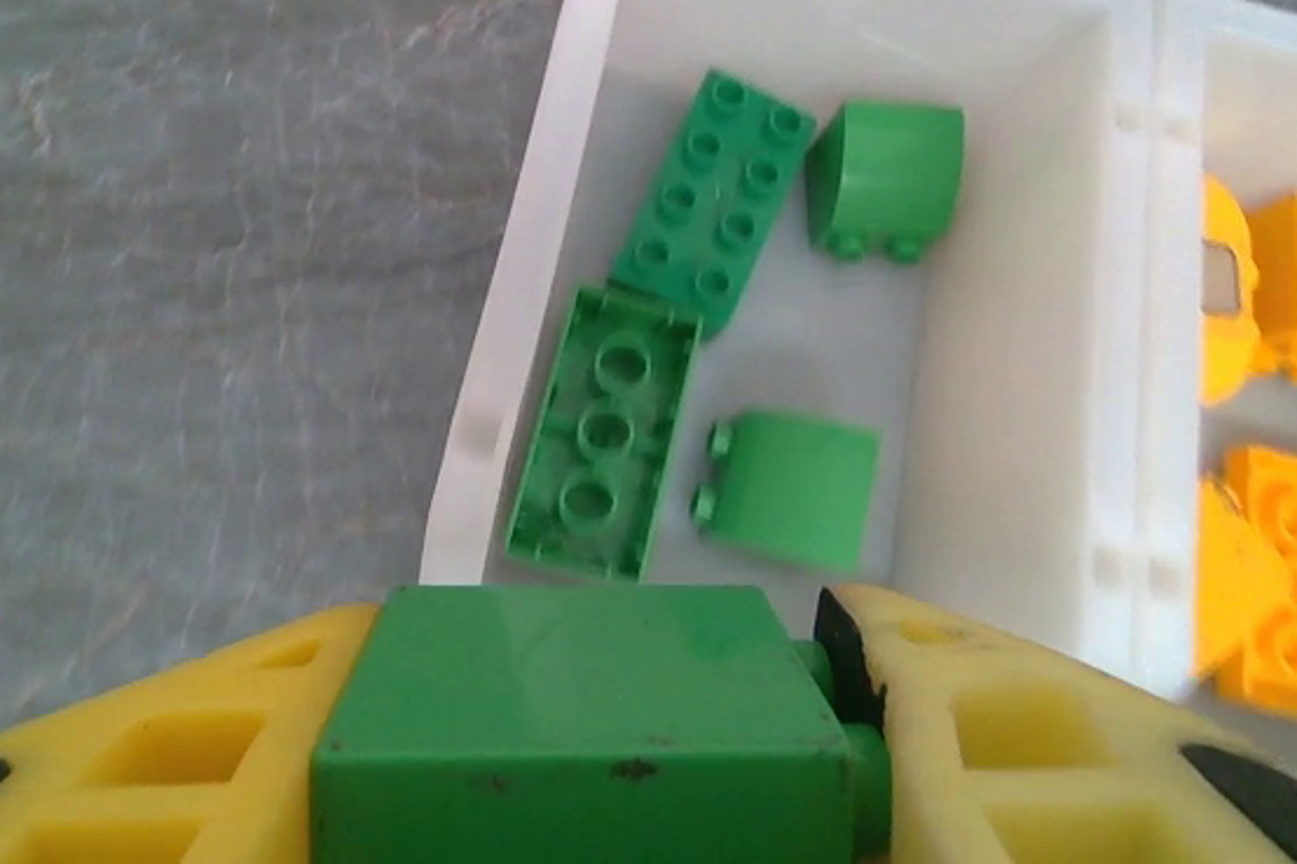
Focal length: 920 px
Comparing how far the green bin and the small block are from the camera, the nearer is the green bin.
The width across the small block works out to 37 millimeters.
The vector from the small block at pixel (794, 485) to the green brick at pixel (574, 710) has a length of 153 millimeters.
